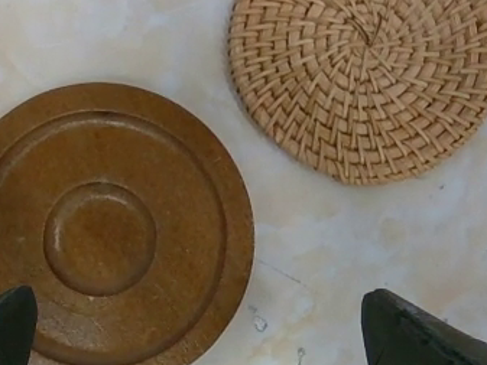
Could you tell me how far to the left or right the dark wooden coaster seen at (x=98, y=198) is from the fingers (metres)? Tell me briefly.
Maybe 0.036 m left.
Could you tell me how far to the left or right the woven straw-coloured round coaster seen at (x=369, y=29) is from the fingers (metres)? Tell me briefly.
Maybe 0.059 m right.
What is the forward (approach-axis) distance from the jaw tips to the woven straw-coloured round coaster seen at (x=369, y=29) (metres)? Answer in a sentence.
That'd be 0.101 m.
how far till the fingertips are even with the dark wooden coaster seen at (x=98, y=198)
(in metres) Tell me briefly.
Approx. 0.057 m.
